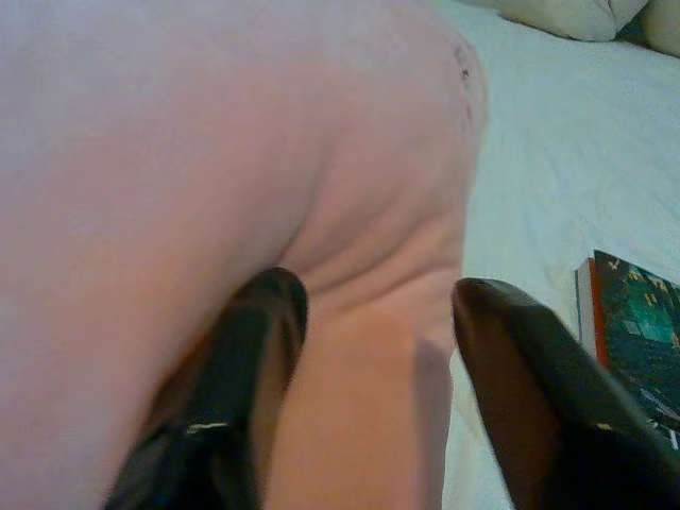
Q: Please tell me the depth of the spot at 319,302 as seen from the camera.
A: about 12.1cm
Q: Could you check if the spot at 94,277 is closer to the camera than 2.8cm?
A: nope
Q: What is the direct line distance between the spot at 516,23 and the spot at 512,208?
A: about 77.8cm
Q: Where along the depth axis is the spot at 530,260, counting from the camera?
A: about 28.1cm
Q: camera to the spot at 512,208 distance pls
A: about 33.1cm
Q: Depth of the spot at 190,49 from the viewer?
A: about 8.8cm
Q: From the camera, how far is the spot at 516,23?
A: about 90.9cm
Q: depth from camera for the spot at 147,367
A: about 6.6cm
